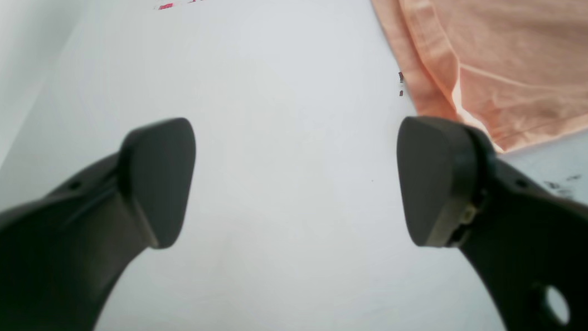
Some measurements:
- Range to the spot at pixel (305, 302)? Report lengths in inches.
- approximately 8 in
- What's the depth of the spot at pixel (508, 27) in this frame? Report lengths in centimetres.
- approximately 22 cm
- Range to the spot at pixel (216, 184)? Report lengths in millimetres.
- approximately 257 mm
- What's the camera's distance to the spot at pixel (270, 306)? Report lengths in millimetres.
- approximately 199 mm
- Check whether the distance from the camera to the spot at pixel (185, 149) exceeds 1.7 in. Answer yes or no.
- yes
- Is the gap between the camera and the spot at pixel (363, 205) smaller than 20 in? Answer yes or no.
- yes
